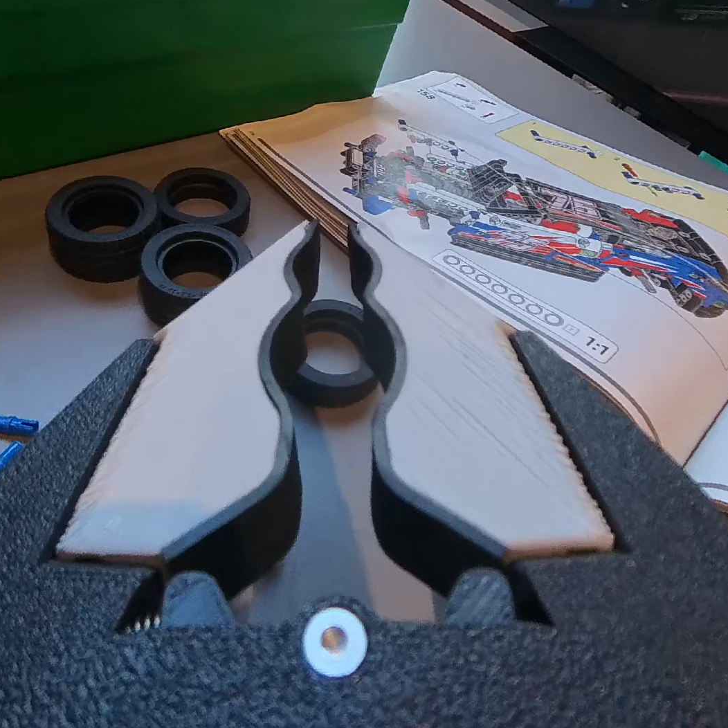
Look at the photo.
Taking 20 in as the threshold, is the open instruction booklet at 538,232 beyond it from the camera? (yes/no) No.
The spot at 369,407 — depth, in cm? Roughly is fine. 21 cm.
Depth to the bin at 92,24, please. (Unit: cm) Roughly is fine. 20 cm.
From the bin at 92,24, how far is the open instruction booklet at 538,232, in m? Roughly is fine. 0.21 m.
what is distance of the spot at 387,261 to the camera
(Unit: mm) 116 mm.
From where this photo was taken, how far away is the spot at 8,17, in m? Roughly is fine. 0.18 m.
